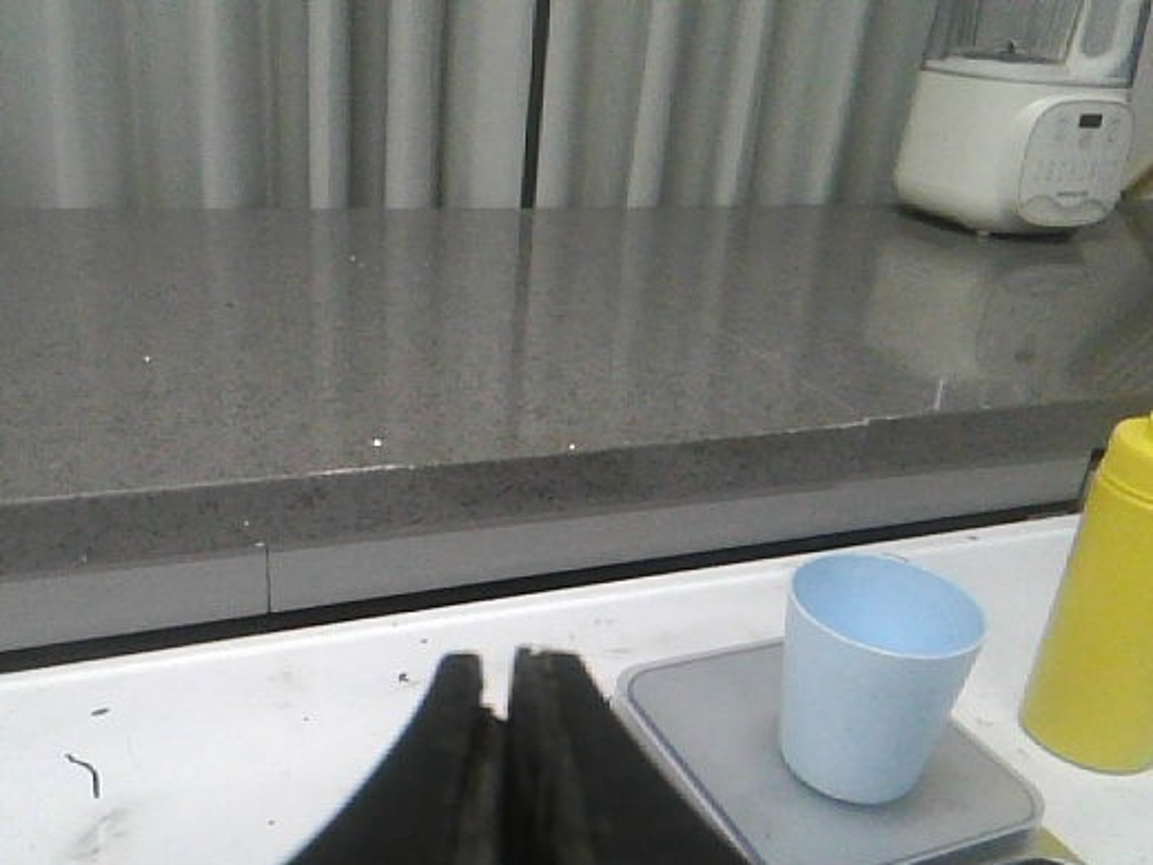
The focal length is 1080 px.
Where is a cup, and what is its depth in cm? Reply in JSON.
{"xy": [852, 755], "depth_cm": 43.0}
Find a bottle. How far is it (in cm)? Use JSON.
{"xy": [1138, 593], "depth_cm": 49.2}
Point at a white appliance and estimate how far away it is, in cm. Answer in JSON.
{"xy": [1014, 145], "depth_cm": 115.4}
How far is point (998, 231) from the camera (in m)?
1.21
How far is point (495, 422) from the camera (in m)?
0.64
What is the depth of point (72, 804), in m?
0.47
